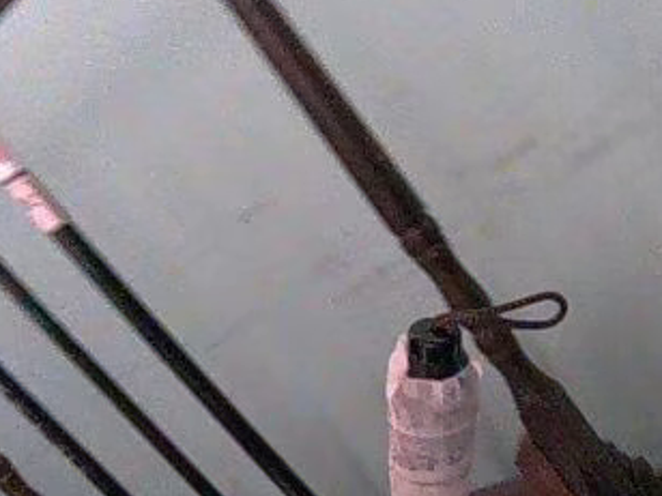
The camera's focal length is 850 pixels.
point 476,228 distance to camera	38.0 cm
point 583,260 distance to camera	36.7 cm
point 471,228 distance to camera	38.0 cm
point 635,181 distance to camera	34.0 cm
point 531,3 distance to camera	31.9 cm
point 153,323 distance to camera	29.6 cm
